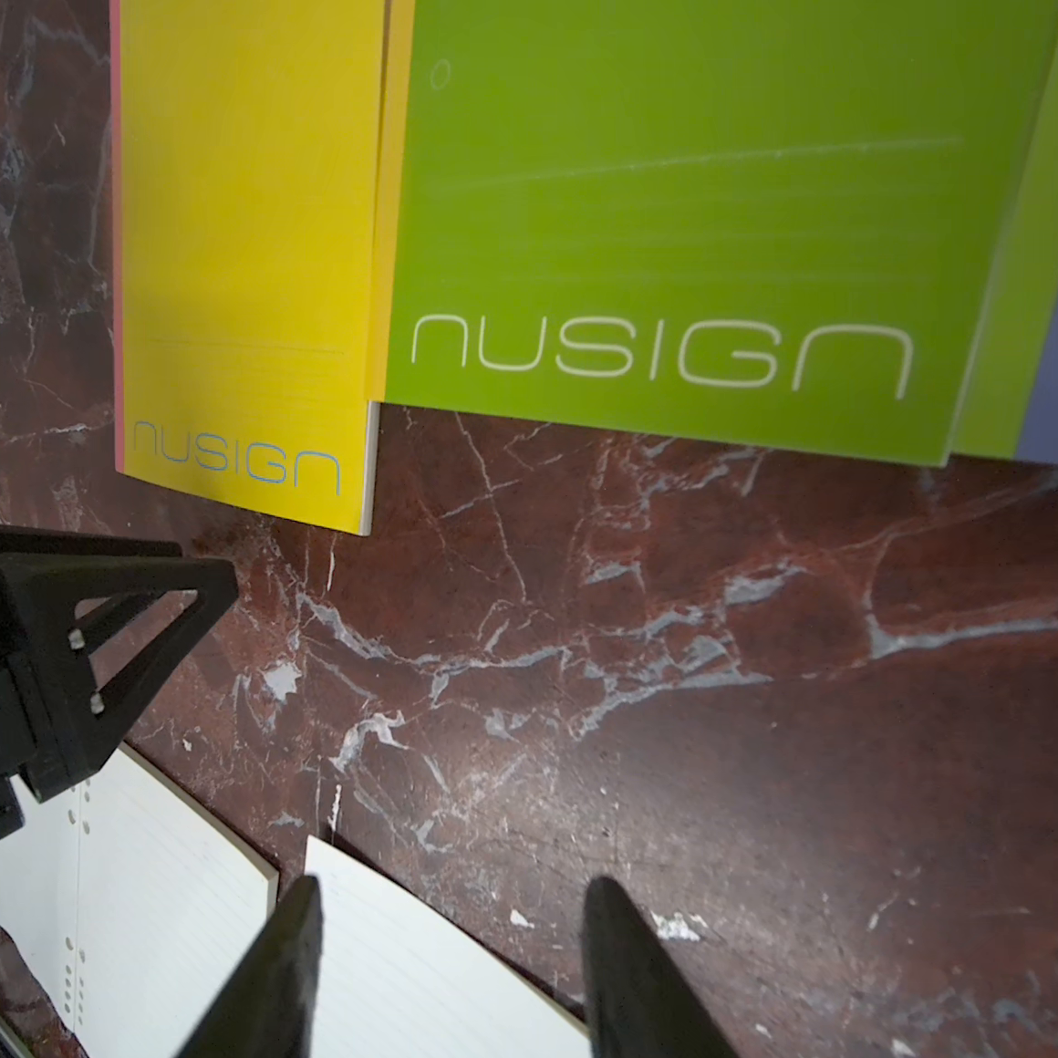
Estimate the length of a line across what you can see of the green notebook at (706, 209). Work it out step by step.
Physical span ≈ 13.8 cm
Endpoints: (402, 186), (1000, 232)
Apparent span = √((1000 − 402)² + (232 − 186)²) = 600 px
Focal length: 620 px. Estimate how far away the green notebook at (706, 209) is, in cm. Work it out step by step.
Depth = focal length × physical span ÷ apparent span = 620 × 13.8 ÷ 600 = 14.3 cm
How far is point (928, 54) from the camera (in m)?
0.114
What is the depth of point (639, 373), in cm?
14.6
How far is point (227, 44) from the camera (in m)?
0.212
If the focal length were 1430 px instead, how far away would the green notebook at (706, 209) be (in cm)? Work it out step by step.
Depth = focal length × physical span ÷ apparent span = 1430 × 13.8 ÷ 600 = 32.9 cm
